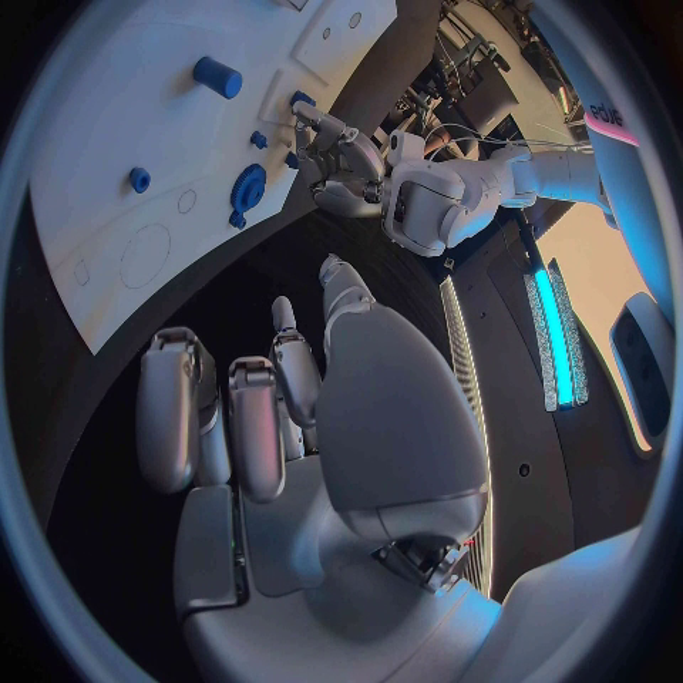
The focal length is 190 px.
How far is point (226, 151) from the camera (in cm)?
14.7
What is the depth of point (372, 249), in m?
1.741
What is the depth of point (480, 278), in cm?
190.6
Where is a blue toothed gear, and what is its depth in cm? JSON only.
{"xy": [249, 185], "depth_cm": 20.8}
